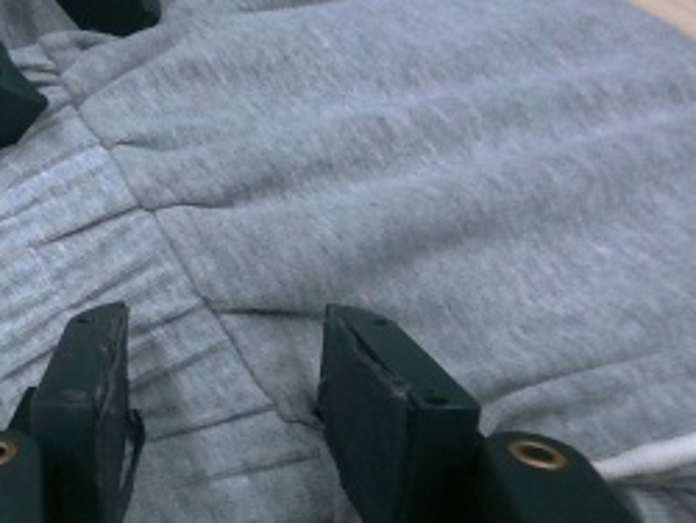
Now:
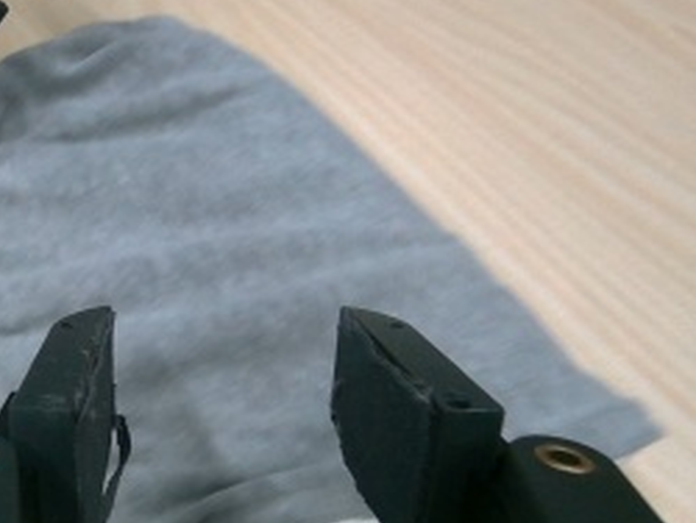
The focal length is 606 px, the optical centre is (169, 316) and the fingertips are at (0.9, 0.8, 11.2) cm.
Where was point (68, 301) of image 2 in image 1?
[285, 166]
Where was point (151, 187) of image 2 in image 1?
[359, 51]
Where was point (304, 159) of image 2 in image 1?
[550, 11]
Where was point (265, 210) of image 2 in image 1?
[507, 70]
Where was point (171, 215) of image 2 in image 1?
[389, 79]
